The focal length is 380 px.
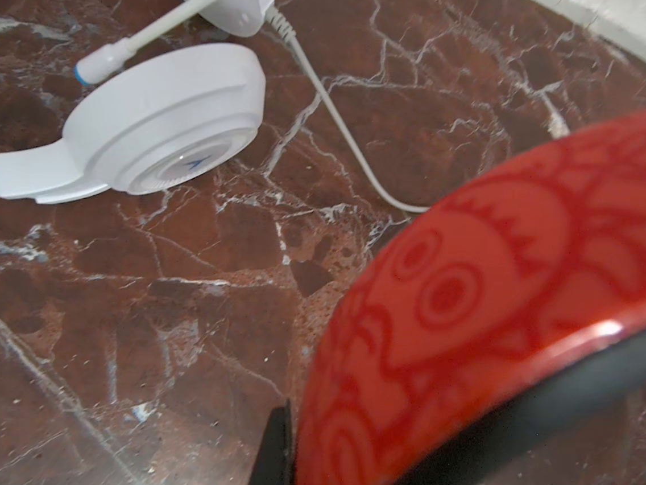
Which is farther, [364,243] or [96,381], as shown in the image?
[364,243]

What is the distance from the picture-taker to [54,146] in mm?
162

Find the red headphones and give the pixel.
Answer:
[583, 249]

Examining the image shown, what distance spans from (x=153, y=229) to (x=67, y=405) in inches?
4.05

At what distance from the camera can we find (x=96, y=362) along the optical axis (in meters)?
0.220

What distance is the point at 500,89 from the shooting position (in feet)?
1.087

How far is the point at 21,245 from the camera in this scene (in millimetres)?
205

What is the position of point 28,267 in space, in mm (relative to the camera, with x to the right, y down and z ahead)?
(-166, 13, 207)

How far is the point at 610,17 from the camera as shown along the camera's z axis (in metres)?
0.407

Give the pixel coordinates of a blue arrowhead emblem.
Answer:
[196,163]

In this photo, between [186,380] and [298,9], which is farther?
[298,9]

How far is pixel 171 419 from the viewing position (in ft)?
0.774

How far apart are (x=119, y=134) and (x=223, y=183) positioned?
10.4 cm

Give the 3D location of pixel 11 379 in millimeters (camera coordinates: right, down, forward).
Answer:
(-171, 70, 205)

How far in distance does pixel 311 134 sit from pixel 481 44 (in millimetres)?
176

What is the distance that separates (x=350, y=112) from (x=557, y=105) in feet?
0.689

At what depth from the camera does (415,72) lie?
0.300m

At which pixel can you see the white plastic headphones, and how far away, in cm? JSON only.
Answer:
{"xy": [163, 125], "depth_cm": 14.6}

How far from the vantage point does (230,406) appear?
0.249 metres

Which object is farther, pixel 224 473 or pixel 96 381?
pixel 224 473
